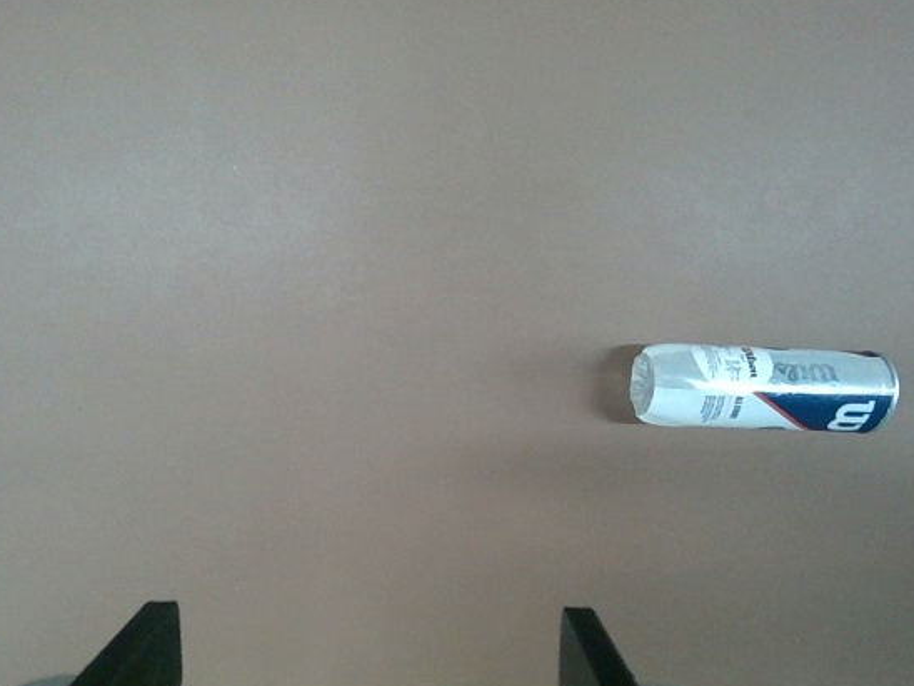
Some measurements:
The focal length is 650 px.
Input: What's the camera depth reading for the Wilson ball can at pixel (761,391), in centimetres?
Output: 55.2 cm
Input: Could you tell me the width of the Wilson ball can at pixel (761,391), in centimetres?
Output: 6.9 cm
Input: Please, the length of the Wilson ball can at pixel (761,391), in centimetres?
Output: 22.5 cm
